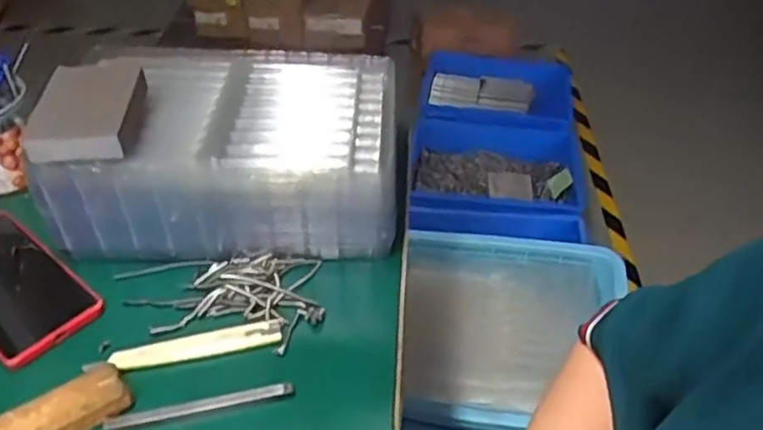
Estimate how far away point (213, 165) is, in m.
0.542
